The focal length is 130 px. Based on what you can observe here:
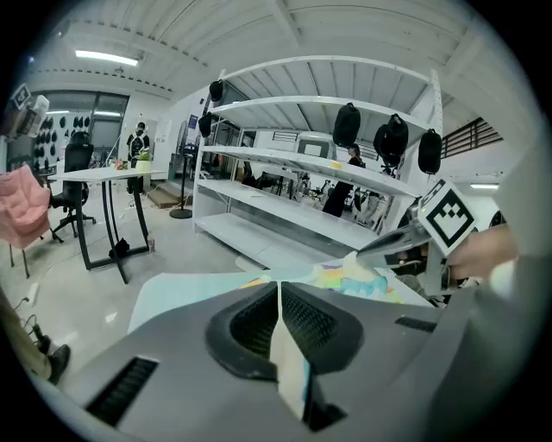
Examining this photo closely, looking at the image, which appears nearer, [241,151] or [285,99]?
[285,99]

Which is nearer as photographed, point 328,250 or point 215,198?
point 328,250

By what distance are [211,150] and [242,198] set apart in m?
0.629

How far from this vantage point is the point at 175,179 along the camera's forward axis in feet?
10.332

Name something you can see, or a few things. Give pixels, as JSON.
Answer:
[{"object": "fabric", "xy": [289, 363]}]

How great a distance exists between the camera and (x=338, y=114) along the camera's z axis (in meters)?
0.564

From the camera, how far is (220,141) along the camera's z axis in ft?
15.417

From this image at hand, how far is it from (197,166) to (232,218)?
80.8 centimetres

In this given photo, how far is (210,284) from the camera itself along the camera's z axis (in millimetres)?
196

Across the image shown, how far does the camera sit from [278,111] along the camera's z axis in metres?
0.934

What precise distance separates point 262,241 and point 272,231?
31.5 centimetres

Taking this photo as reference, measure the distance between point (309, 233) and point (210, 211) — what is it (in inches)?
65.36

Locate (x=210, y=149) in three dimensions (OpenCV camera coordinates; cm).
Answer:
(-64.8, -69.5, 111.2)

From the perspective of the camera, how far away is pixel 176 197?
2095mm

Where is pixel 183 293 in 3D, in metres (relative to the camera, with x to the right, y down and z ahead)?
(-0.145, 0.115, 0.160)

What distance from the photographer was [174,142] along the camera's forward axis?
113.40 inches

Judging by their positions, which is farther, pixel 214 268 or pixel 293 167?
pixel 293 167

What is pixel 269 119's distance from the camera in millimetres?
1139
